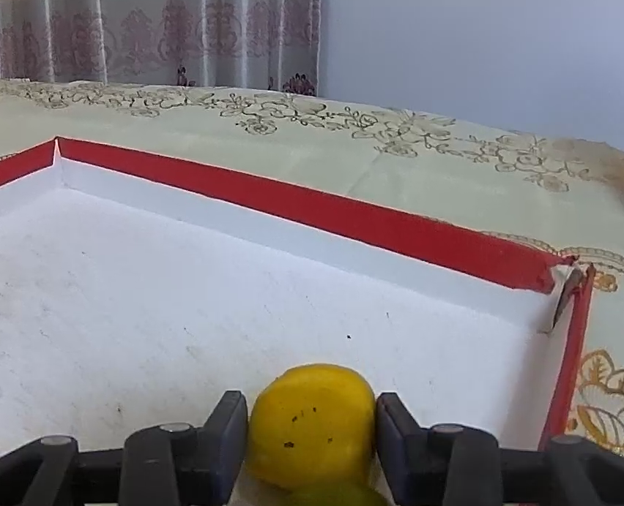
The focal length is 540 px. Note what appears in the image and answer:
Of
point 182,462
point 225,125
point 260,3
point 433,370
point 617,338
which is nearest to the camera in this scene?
point 182,462

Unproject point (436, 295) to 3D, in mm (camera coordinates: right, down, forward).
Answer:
(55, 18, 237)

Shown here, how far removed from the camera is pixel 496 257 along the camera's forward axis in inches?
8.73

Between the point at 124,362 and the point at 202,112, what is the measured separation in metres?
0.334

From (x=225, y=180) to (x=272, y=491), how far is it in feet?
0.577

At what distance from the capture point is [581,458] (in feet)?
0.254

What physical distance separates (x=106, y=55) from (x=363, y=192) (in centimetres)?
78.7

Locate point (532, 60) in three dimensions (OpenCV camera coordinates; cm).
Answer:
(41.9, -37.1, 93.8)

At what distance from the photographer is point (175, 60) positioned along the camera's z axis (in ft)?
3.537

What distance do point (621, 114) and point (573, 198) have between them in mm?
657

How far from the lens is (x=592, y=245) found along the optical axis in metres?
0.301

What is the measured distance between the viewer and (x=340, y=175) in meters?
0.370

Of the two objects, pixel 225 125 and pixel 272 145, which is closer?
pixel 272 145

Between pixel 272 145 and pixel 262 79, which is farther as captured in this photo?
pixel 262 79

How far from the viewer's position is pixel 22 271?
0.249 m

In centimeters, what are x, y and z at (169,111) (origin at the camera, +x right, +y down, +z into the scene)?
(-13.3, -13.3, 48.9)

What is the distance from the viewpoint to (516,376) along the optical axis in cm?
19.6

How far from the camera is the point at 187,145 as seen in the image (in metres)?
0.416

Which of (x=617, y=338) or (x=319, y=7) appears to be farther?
(x=319, y=7)

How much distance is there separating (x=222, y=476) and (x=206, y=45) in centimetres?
116.7

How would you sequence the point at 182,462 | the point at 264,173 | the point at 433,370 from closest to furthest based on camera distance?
the point at 182,462 < the point at 433,370 < the point at 264,173

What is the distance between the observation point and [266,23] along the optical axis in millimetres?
1203

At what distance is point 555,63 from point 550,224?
743mm
